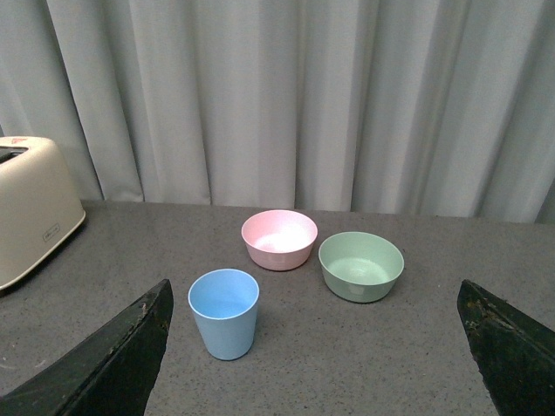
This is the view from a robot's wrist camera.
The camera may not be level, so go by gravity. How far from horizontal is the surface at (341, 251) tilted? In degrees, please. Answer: approximately 67 deg
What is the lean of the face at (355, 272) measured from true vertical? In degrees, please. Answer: approximately 82 deg
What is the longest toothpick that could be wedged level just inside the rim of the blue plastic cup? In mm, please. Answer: approximately 72 mm
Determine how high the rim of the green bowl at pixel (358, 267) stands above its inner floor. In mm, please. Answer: approximately 45 mm
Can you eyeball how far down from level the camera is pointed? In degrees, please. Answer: approximately 30 deg
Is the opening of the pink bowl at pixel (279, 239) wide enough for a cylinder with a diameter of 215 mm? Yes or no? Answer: no
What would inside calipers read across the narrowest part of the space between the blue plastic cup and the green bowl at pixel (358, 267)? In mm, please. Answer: approximately 110 mm
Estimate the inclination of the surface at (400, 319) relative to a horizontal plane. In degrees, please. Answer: approximately 0 deg
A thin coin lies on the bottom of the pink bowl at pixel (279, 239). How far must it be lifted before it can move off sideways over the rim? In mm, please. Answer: approximately 44 mm
